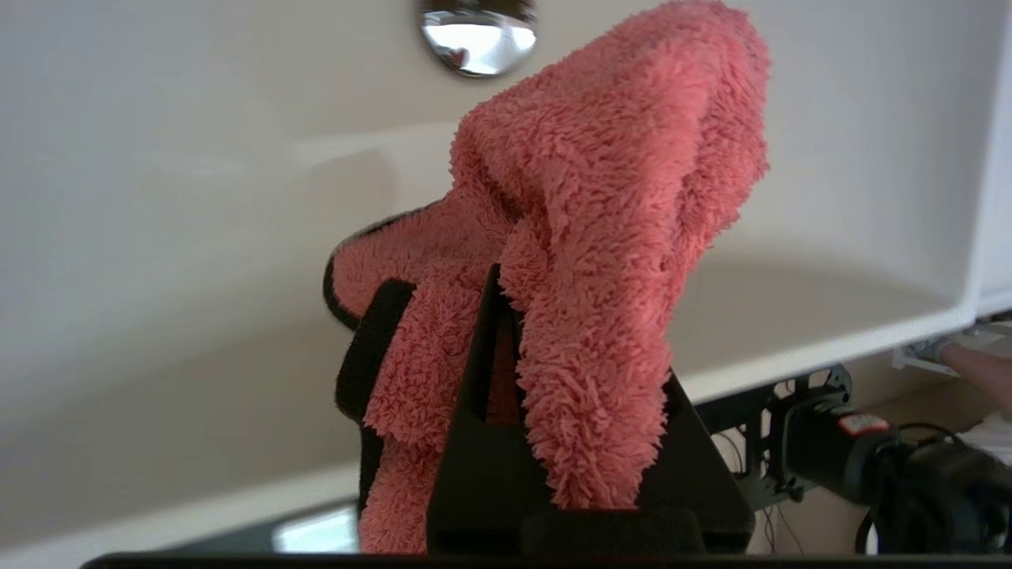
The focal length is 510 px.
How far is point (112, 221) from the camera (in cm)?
25.2
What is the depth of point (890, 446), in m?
0.431
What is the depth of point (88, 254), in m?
0.246
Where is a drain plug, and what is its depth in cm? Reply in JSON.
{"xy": [476, 35], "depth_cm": 30.5}
